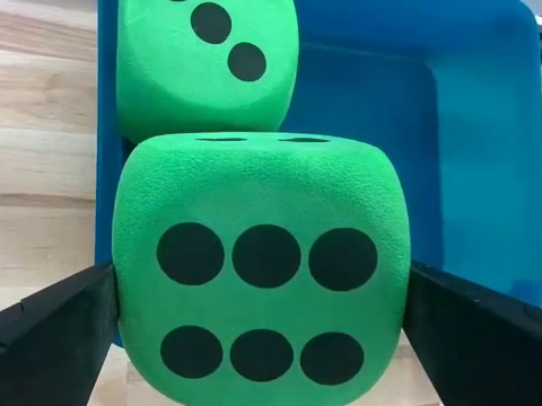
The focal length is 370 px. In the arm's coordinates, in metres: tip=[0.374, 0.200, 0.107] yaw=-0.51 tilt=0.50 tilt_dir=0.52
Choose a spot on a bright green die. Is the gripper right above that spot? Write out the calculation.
Bright green die: at (262, 287)
Where the gripper would land: (259, 269)
Error right in the image ≈ -0.005 m
Error up in the image ≈ -0.003 m
Image right, in the arm's axes = (cos(yaw), sin(yaw)) = (cos(-0.51), sin(-0.51)) = (0.873, -0.488)
Image up, in the arm's axes = (-sin(yaw), cos(yaw)) = (0.488, 0.873)
Move = error right · image right + error up · image up = -0.005 · (0.873, -0.488) + (-0.003) · (0.488, 0.873) = (-0.006, 0.000) m
New position = tip + move = (0.374, 0.200) + (-0.006, 0.000) = (0.368, 0.200) m
Distance to move = √((-0.006)² + 0.000²) = 0.006 m
Lined up (within 0.02 m)? 0.006 < 0.02, so yes
